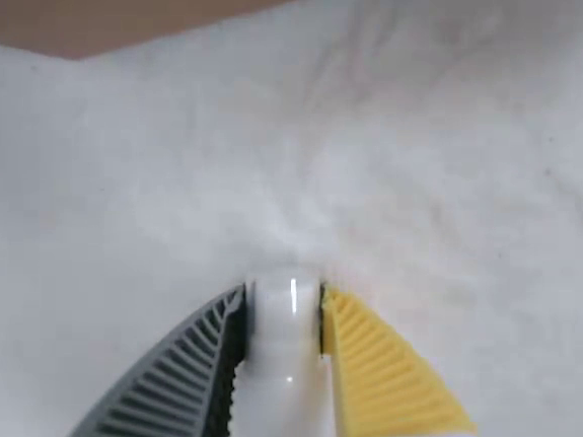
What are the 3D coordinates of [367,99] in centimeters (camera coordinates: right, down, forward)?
(2.4, -3.7, 14.2)

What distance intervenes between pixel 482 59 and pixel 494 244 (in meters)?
0.057

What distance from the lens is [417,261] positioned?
0.147m

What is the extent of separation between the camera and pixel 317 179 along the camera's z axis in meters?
0.148

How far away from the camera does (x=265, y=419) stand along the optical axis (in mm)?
122

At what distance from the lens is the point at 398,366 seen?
10.0cm

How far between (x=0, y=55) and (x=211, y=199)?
79mm

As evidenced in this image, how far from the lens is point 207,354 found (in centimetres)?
10.5

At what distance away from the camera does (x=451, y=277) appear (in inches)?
5.82

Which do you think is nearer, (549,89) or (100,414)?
(100,414)

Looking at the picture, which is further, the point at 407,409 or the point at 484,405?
the point at 484,405

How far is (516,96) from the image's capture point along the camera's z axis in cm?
13.8

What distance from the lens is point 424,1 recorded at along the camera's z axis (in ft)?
0.450

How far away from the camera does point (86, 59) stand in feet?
0.477

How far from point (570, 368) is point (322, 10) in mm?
141

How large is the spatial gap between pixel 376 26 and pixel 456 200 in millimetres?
58

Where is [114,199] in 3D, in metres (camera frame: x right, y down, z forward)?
(-0.059, -0.006, 0.154)

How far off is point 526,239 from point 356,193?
0.056m

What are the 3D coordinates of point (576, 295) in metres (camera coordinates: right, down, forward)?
(0.092, 0.025, 0.146)

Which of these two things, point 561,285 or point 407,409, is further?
point 561,285
